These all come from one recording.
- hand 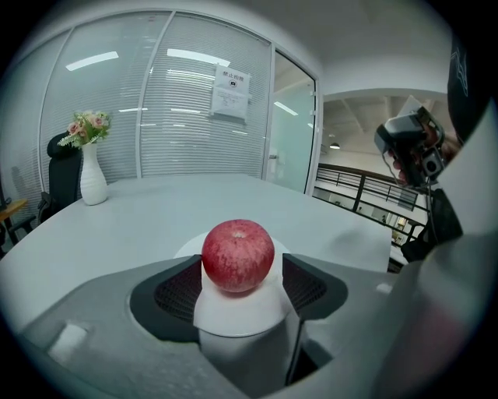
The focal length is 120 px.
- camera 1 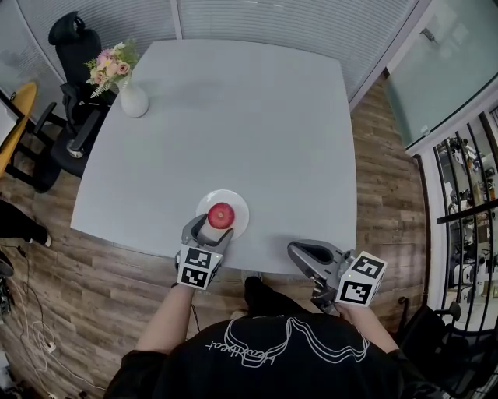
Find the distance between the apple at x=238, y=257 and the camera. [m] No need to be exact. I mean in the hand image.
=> 0.08 m
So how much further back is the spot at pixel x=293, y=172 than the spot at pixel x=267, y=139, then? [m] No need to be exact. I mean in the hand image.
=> 0.69 m
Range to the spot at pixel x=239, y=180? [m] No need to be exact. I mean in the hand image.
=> 0.72 m
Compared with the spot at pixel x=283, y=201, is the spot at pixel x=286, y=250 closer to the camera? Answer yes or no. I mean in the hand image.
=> Yes
